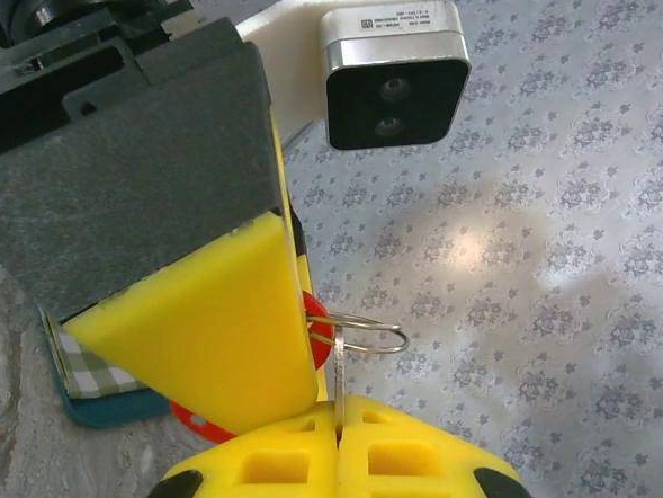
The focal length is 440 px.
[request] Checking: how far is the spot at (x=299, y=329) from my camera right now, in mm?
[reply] 73 millimetres
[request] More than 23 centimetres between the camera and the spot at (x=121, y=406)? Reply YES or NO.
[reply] YES
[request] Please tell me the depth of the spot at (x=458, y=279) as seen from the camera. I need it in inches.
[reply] 26 inches
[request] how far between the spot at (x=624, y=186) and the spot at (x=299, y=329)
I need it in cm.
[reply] 63 centimetres
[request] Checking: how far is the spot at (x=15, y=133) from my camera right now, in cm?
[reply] 9 centimetres
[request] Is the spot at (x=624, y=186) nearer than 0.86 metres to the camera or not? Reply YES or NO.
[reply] YES
